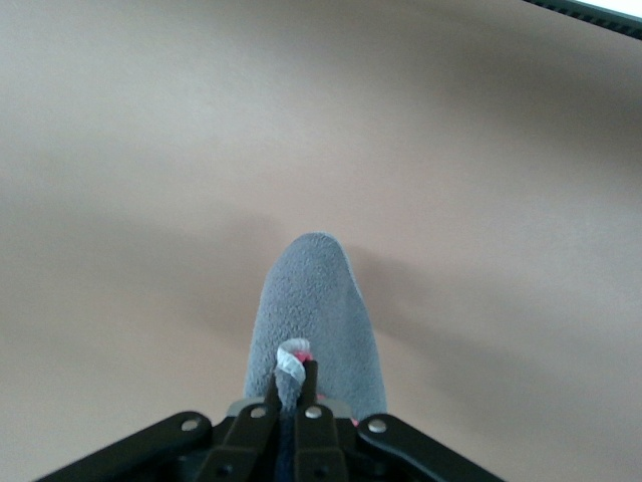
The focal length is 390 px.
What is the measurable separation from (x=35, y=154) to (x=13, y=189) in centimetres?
5.1

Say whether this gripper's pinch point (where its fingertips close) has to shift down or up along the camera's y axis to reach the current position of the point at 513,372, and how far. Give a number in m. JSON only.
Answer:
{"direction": "down", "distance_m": 0.080}

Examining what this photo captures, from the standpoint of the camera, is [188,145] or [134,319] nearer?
[188,145]

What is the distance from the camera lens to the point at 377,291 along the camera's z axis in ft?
1.378

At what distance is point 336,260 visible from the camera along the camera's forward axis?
0.240 metres

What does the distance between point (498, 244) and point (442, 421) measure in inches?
8.06

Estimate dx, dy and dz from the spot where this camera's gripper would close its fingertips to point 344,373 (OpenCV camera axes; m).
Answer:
(0.021, 0.005, 0.028)

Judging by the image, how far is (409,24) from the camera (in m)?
0.384

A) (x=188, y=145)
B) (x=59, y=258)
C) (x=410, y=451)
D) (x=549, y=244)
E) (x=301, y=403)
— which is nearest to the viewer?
(x=410, y=451)

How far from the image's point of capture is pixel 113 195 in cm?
43.8

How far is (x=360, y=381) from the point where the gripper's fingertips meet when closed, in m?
0.053

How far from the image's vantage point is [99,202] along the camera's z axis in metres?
0.440

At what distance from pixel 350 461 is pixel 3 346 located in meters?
0.552

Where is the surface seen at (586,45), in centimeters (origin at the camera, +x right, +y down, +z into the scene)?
(25.3, -18.9, 37.0)

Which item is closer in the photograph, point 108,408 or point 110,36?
point 110,36

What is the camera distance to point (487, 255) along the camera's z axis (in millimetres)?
404

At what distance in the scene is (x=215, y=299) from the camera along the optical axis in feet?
1.447

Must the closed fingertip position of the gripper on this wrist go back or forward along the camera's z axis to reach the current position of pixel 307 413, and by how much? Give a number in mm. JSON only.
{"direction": "back", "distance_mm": 46}

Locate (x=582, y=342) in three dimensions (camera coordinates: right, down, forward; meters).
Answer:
(0.272, 0.105, 0.404)

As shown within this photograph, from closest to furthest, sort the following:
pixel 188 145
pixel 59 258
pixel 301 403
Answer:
pixel 301 403 < pixel 188 145 < pixel 59 258

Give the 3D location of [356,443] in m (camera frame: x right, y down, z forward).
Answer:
(0.009, 0.057, 0.109)

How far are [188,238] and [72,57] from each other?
0.234 meters

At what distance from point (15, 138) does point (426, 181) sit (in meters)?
0.465

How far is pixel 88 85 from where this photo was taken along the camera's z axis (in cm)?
42.4

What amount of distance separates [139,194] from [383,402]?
0.355m

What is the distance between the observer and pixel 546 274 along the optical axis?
40.0 cm
